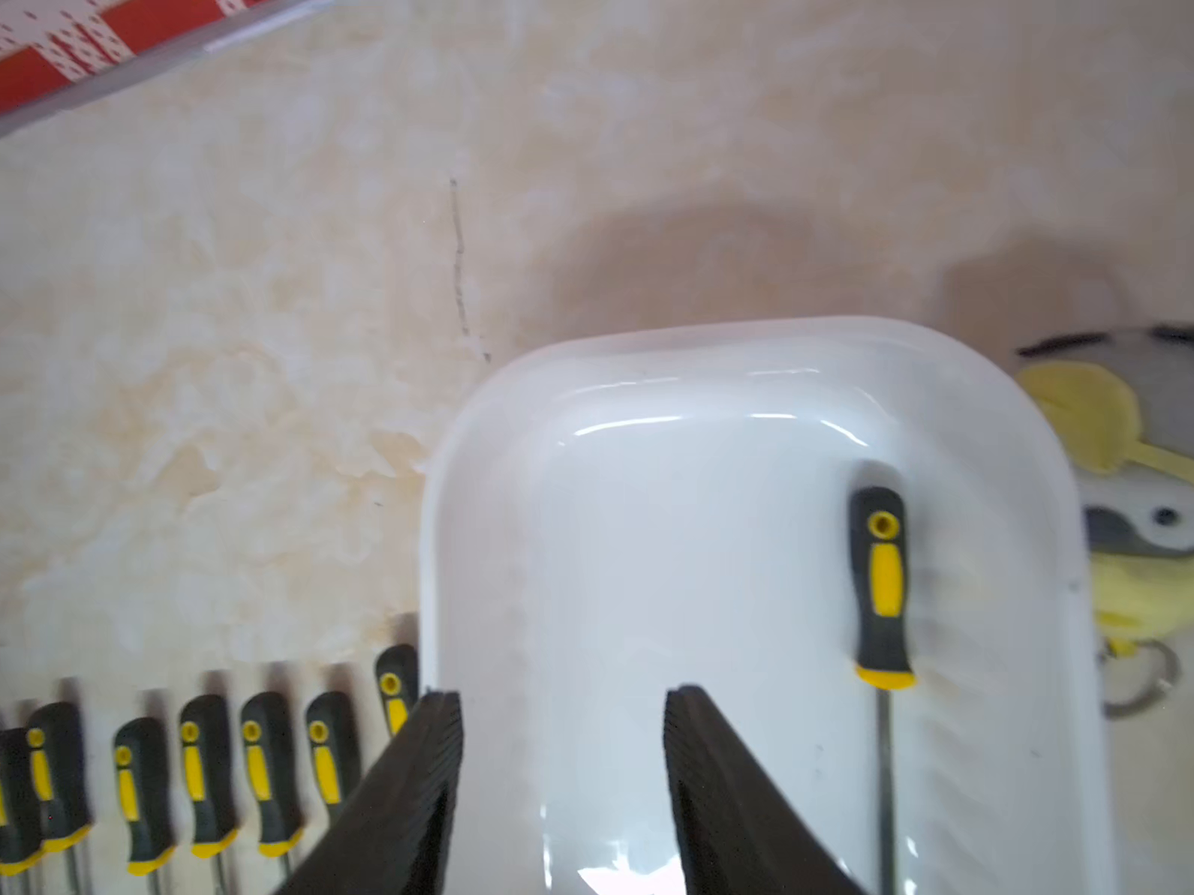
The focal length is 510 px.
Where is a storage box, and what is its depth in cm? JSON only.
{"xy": [689, 548], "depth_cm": 19.0}
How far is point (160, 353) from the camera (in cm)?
25.6
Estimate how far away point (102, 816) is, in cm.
24.7
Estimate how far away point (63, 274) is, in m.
0.273
